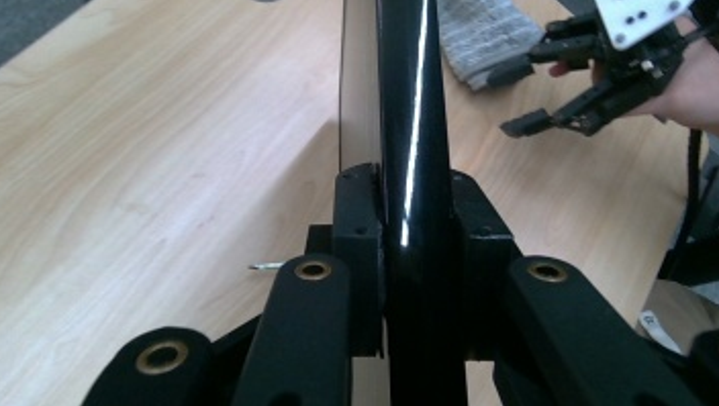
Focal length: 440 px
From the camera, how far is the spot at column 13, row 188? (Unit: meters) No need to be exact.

The distance from the camera to the spot at column 13, row 188 is 0.33 m.

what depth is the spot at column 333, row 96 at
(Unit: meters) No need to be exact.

The distance between the lens and the spot at column 333, row 96 is 0.42 m.

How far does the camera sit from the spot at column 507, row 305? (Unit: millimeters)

The z-distance from the camera to the spot at column 507, row 305 is 75 mm.

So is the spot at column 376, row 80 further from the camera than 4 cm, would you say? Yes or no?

yes

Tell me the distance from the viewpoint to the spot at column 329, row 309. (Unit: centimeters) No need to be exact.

From the viewpoint of this photo, the spot at column 329, row 309 is 7 cm away.

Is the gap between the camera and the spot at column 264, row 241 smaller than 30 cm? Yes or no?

no

